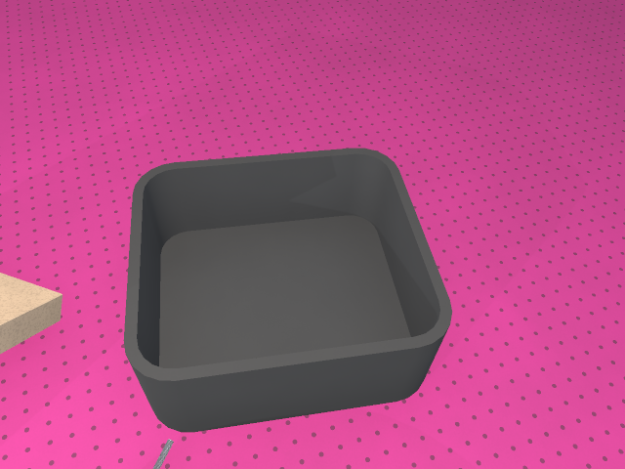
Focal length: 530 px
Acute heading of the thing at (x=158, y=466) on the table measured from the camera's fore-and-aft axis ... 16°
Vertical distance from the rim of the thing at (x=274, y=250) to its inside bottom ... 5.0 centimeters
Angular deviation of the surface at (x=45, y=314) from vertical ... 0°
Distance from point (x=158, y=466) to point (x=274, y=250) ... 12.7 centimeters
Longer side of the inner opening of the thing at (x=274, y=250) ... 12.7 centimeters
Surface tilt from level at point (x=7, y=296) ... 34°
